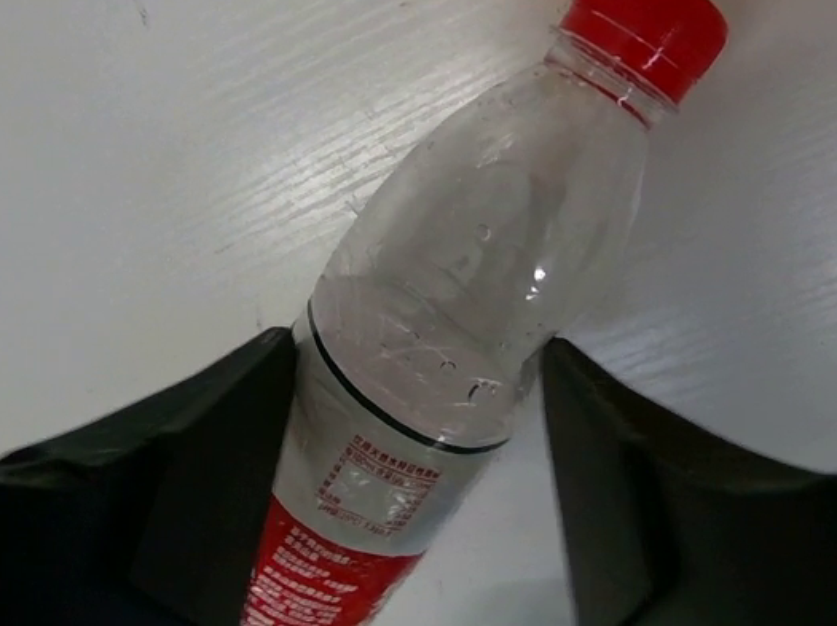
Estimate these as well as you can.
The small bottle at 485,244 is how far from the camera? Give it in metres. Leave out the unit.
Answer: 0.13
Relative to my gripper, is the small bottle at 485,244 on the left or the right?
Answer: right
